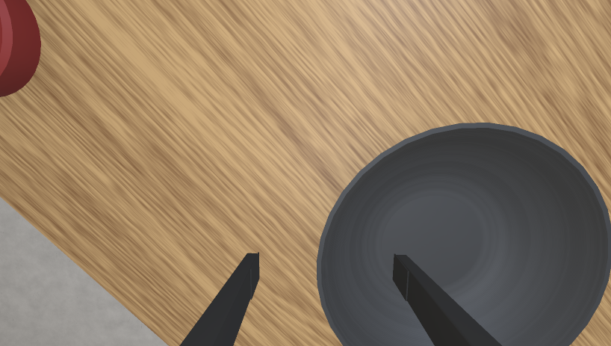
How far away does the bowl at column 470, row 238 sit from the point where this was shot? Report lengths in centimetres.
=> approximately 18.9 cm
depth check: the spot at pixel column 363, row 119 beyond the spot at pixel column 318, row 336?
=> no
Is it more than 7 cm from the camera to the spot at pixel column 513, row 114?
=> yes
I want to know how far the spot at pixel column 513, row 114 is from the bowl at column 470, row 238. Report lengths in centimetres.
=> approximately 10.0 cm
